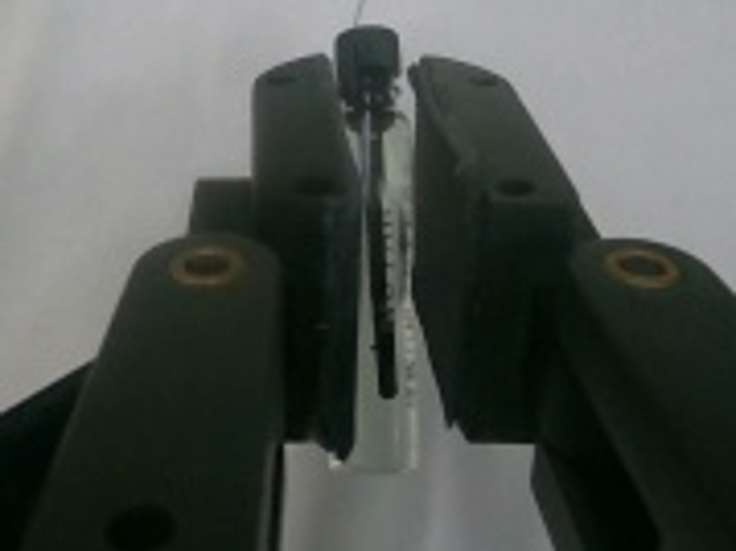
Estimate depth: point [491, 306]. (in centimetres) 8.8 cm from the camera.
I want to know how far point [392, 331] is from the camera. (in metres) 0.094 m.
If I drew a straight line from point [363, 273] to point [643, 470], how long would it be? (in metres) Around 0.037 m.
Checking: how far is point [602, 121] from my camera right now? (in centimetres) Estimated at 14.1 cm.
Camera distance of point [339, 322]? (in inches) 3.5 in from the camera.
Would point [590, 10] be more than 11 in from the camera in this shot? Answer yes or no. No
